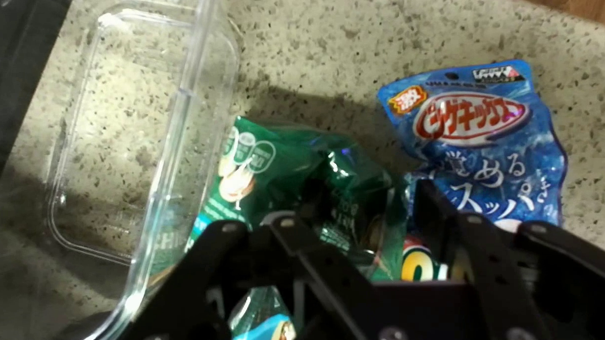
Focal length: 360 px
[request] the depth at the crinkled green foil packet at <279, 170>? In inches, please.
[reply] Somewhere near 6 in.
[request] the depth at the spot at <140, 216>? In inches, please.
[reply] Somewhere near 9 in.
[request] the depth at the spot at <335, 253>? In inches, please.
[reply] Somewhere near 4 in.
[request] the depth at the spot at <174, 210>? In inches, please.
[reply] Somewhere near 9 in.
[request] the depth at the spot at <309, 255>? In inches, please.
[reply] Somewhere near 4 in.
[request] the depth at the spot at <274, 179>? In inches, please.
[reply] Somewhere near 6 in.
